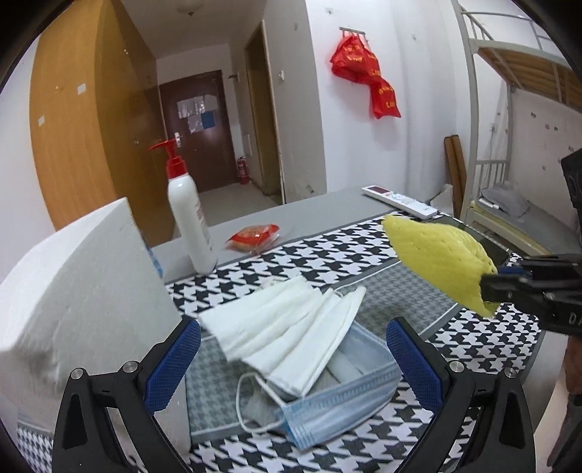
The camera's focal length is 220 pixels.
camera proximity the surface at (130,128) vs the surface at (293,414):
the surface at (293,414)
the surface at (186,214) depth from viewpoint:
0.27 m
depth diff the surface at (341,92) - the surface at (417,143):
-0.39 m
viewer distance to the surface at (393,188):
1.59 m
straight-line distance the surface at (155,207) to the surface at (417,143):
2.39 m
